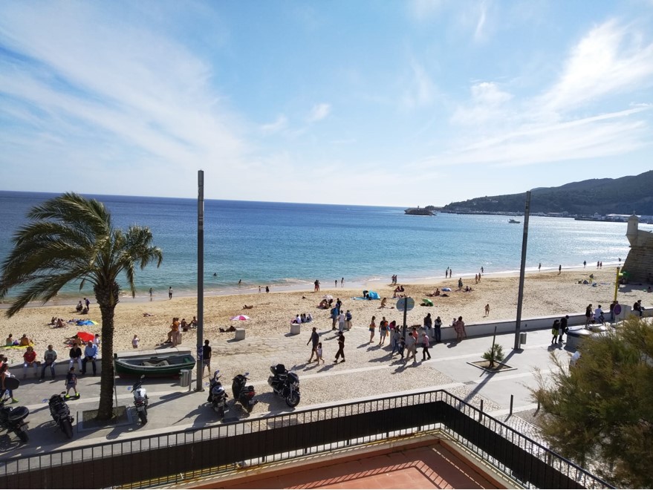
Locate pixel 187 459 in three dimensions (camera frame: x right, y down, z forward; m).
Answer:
(-2.14, 3.31, 6.62)

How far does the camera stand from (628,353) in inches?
289

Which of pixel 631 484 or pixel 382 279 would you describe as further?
pixel 382 279

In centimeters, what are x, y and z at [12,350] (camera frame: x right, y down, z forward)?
(-1357, 454, 1853)

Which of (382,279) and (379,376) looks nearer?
(379,376)

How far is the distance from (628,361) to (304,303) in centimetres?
2665

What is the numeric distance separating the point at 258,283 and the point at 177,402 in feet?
112

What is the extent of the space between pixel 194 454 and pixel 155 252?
21.6ft

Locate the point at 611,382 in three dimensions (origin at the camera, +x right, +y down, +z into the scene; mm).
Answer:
(4484, 2166, 6746)

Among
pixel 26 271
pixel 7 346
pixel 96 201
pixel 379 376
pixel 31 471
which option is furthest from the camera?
pixel 7 346

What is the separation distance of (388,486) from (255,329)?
1671cm

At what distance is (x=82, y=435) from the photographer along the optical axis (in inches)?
378

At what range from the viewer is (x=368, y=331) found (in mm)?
21031

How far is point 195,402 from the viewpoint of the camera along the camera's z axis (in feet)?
38.5

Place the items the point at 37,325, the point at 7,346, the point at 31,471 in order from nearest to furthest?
the point at 31,471 < the point at 7,346 < the point at 37,325

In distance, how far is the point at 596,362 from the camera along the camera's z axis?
7.36 m

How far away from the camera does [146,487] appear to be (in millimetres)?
6367

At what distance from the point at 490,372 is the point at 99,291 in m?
12.1

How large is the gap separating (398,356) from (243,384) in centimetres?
686

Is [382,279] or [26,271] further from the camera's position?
[382,279]

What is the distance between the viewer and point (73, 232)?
1011 centimetres

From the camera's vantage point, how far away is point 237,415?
11.0 m

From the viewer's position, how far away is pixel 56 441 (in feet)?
30.5
